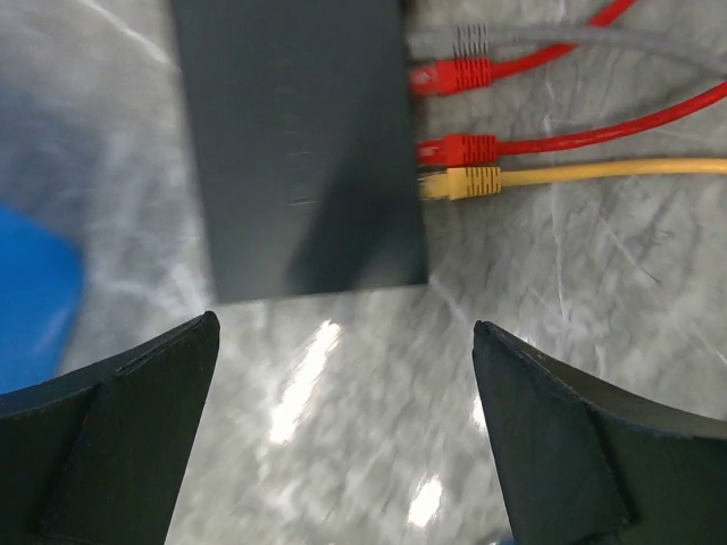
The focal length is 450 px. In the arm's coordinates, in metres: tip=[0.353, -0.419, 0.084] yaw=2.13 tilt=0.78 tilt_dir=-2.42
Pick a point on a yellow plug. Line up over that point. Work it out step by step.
Yellow plug: pixel (468, 182)
Spot straight below the gripper: (373, 295)
Gap right in the image ≈ 0.043 m
Gap up in the image ≈ 0.053 m
Image right, in the arm's axes = (cos(yaw), sin(yaw)) = (cos(2.13), sin(2.13)) = (-0.531, 0.848)
Image up, in the arm's axes = (-sin(yaw), cos(yaw)) = (-0.848, -0.531)
Move = gap right × image right + gap up × image up = 0.043 × (-0.531, 0.848) + 0.053 × (-0.848, -0.531) = (-0.068, 0.008) m
Target = tip + move = (0.353, -0.419) + (-0.068, 0.008) = (0.285, -0.411) m
Length of the move = √((-0.068)² + 0.008²) = 0.068 m
Already lined up (within 0.02 m)? 0.068 ≥ 0.02, so no
